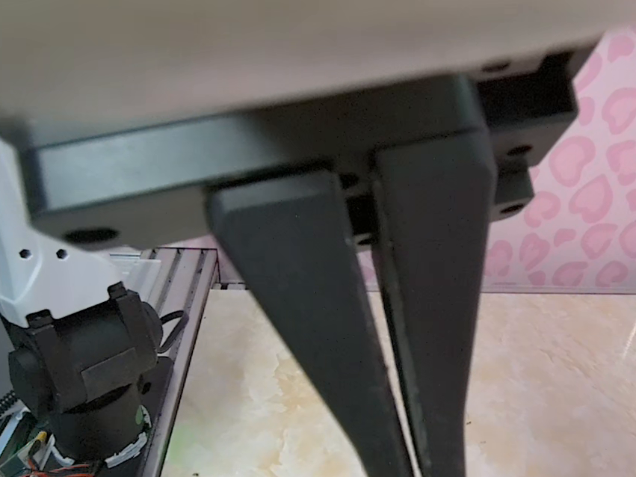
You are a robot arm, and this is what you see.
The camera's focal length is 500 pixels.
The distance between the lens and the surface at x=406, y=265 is 8.4cm.
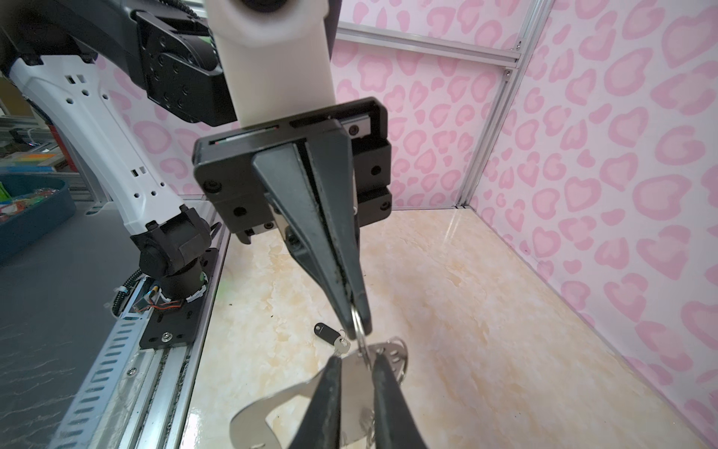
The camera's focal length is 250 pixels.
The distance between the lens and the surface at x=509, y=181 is 71.5cm.
